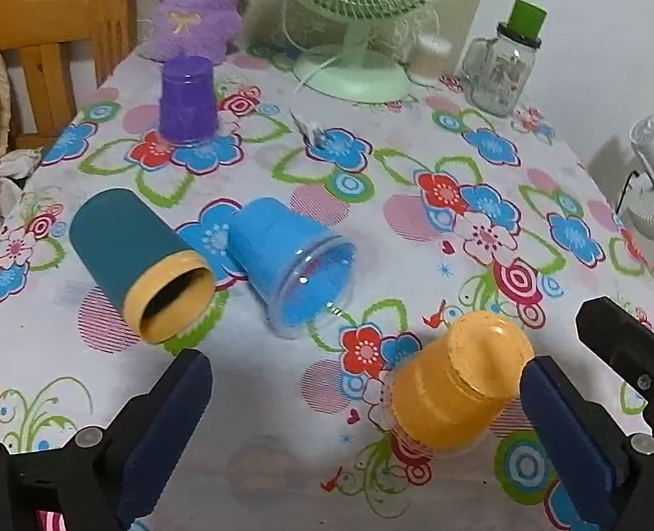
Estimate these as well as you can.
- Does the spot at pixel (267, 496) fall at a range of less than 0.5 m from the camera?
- Yes.
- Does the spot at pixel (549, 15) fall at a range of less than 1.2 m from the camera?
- Yes.
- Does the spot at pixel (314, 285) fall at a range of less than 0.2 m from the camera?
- No.
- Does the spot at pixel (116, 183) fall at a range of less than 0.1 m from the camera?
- No.
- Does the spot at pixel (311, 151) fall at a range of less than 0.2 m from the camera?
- No.
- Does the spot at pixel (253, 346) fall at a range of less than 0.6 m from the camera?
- Yes.
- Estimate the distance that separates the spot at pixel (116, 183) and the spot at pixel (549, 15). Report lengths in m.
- The distance from the spot at pixel (116, 183) to the spot at pixel (549, 15) is 0.729 m.
